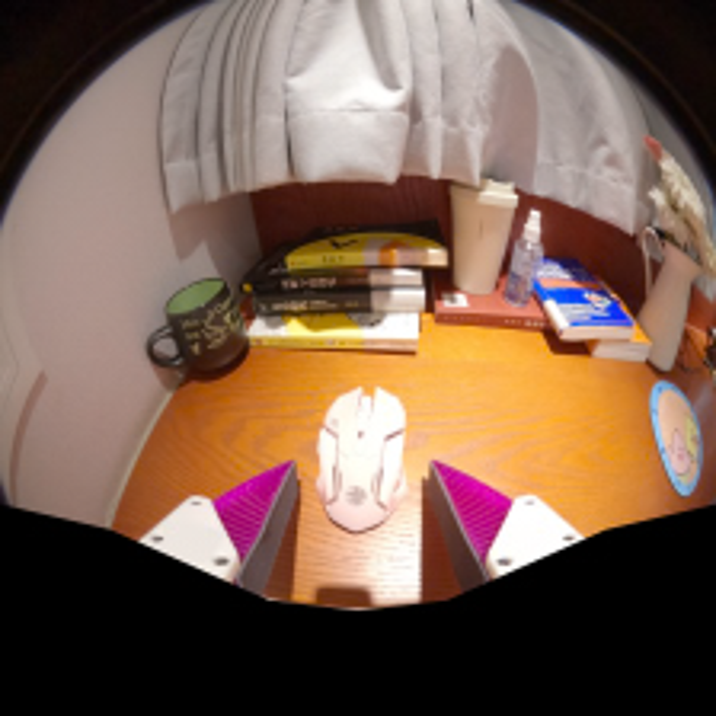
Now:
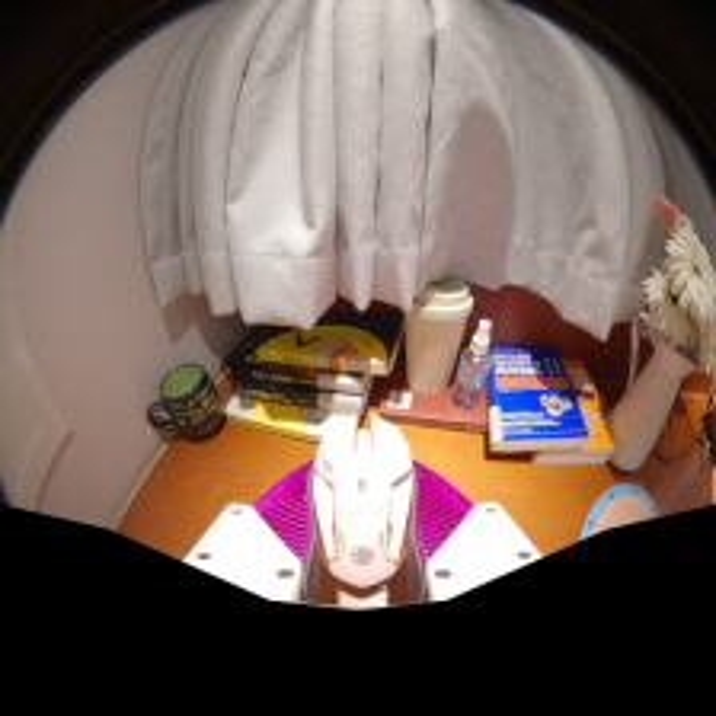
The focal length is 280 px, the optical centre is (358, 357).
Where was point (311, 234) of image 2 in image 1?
[397, 94]
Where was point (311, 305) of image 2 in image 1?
[396, 156]
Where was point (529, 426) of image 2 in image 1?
[586, 314]
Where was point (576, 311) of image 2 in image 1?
[605, 209]
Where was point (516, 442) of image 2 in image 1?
[581, 328]
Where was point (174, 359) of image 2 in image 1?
[180, 280]
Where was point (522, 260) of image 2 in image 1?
[544, 175]
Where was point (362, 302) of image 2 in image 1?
[436, 170]
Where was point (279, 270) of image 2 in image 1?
[360, 121]
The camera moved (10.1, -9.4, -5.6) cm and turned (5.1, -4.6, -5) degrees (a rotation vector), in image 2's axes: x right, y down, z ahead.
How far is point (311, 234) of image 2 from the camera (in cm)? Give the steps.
Same point in image 1: (397, 94)
Lens distortion: too large to triangulate
Estimated depth ~ 21.7 cm
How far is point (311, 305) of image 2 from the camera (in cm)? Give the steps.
Same point in image 1: (396, 156)
Lens distortion: too large to triangulate
Estimated depth ~ 24.6 cm
